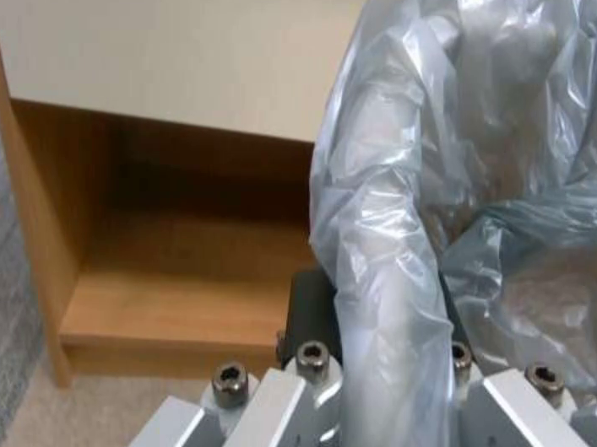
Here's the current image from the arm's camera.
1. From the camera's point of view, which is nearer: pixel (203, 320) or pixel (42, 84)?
pixel (42, 84)
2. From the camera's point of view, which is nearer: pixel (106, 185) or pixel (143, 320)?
pixel (143, 320)
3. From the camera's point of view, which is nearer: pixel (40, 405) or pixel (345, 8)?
pixel (345, 8)
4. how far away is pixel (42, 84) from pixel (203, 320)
9.8 inches
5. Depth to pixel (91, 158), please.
21.3 inches
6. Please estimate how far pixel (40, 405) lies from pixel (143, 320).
5.3 inches
